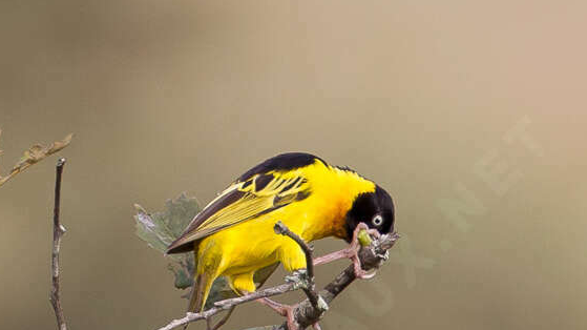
Prompt: Check whether the distance from the camera to pixel [359, 205] is below 100cm.
Response: yes

Prompt: How much extra depth does the yellow and black bird at [270, 203] have over pixel [163, 233]?
Response: ~17.8cm

Prompt: Could you work out the distance between pixel [359, 205] and the yellow and black bird at [270, 203]?
Response: ~5.6cm

